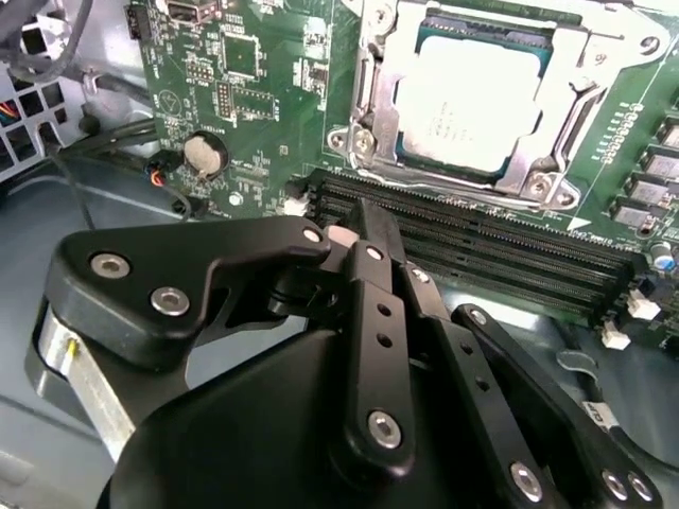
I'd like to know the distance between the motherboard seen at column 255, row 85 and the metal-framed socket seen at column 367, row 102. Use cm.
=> 5.2 centimetres
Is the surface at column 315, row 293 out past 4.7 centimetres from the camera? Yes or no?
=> Yes
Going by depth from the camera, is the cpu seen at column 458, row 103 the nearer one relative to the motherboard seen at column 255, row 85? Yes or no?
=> Yes
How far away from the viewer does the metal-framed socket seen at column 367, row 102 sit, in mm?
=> 161 millimetres
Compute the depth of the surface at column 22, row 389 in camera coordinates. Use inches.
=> 6.2 inches
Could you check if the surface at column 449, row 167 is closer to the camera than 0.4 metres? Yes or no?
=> Yes
